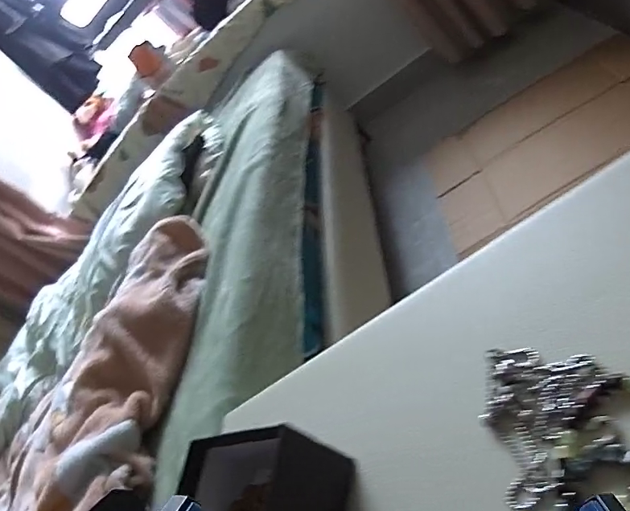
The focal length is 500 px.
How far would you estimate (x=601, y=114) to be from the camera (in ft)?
3.05

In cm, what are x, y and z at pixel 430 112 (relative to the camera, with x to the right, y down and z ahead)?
(34.0, -45.7, 148.3)

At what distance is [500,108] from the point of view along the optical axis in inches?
48.09

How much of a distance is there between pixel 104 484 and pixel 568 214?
45.1 cm

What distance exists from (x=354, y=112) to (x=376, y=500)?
1.63m

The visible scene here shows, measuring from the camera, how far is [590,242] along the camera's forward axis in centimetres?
24.0

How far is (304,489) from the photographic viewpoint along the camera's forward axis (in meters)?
0.24

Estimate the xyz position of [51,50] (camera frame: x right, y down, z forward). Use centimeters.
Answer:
(-115.2, -94.9, 181.7)

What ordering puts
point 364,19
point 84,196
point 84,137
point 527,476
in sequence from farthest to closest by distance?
1. point 84,137
2. point 84,196
3. point 364,19
4. point 527,476

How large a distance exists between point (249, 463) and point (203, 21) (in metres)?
1.77

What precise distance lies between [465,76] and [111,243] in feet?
3.78

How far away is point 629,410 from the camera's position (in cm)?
17.2

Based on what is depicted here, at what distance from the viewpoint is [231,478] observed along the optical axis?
316 millimetres

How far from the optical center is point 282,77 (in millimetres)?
1257

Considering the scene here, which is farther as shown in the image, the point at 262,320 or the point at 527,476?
the point at 262,320

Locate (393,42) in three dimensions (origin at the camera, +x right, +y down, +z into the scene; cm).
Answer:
(24.0, -74.6, 158.5)

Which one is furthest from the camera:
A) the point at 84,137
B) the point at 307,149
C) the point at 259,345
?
the point at 84,137

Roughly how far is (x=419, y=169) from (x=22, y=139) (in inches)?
74.13

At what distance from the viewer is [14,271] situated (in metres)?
1.96

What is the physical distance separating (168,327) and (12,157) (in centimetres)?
193.8

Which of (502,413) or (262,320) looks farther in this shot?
(262,320)

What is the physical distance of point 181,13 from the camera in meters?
2.15

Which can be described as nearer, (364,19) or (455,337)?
(455,337)
